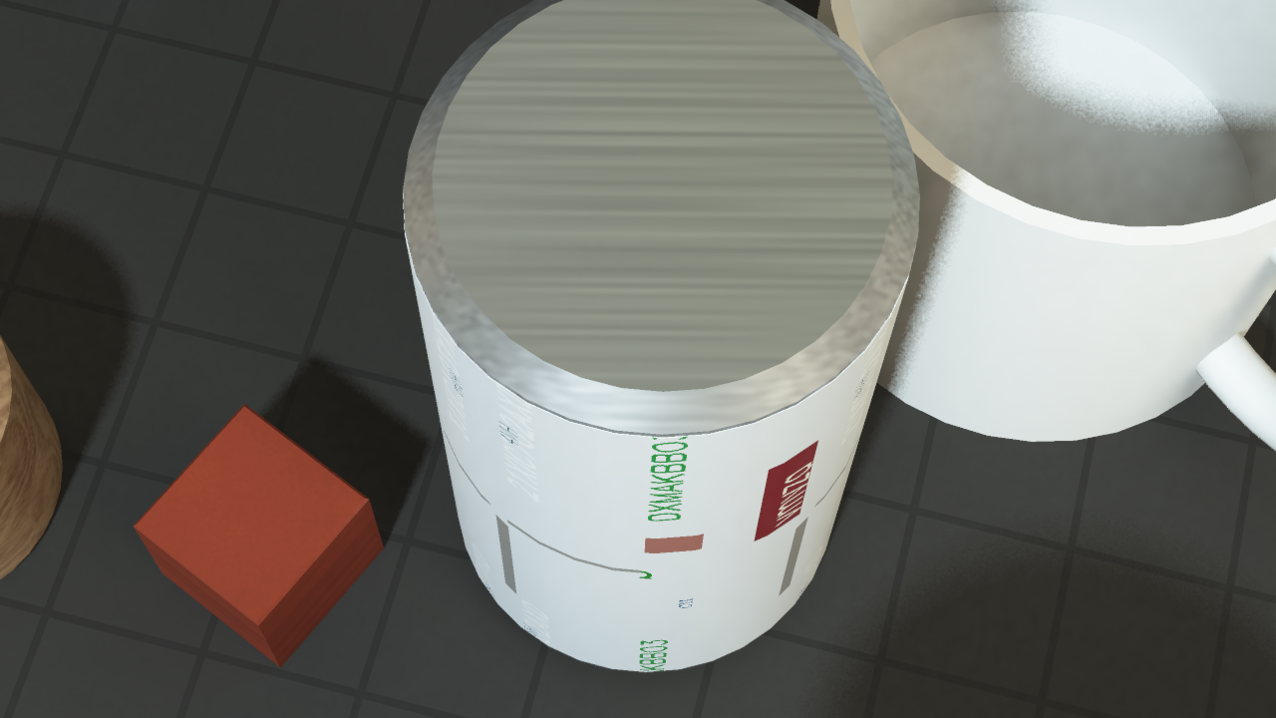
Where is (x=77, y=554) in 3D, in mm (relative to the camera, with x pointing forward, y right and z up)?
(385, -98, -34)

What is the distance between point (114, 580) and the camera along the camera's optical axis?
1.256 feet

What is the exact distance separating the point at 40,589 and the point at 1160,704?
7.63 inches

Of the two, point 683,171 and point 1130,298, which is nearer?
point 683,171

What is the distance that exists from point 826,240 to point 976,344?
3.75 inches

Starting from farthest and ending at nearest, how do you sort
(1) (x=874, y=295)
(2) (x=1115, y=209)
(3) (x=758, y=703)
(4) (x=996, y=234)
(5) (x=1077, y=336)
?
(2) (x=1115, y=209) > (3) (x=758, y=703) > (5) (x=1077, y=336) > (4) (x=996, y=234) > (1) (x=874, y=295)

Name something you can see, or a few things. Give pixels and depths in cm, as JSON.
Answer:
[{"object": "can", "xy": [655, 310], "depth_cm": 27.1}]

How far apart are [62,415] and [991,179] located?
17.5 cm

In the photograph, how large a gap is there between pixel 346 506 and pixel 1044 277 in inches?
4.64

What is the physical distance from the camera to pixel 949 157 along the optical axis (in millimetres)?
413

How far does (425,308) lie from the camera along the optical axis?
282 mm

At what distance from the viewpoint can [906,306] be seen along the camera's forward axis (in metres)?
0.37

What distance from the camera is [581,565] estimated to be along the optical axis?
0.32 meters

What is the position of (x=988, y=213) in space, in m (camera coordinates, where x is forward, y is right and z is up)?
(0.325, 0.052, 0.021)

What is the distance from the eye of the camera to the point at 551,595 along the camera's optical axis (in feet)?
1.13

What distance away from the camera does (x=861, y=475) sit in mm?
393

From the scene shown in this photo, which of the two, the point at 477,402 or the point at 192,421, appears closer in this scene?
the point at 477,402

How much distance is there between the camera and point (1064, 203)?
0.41 meters
